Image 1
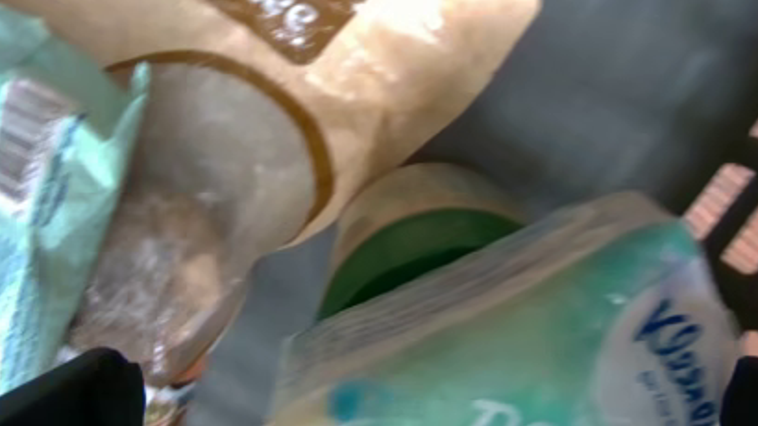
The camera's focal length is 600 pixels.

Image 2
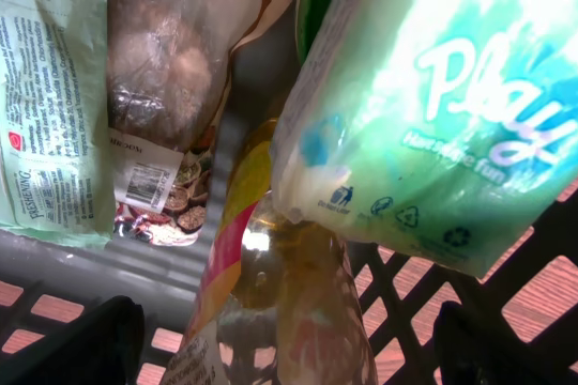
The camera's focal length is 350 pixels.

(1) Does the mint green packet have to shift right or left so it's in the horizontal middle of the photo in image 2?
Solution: Left.
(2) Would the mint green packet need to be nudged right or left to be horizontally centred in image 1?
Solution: Left.
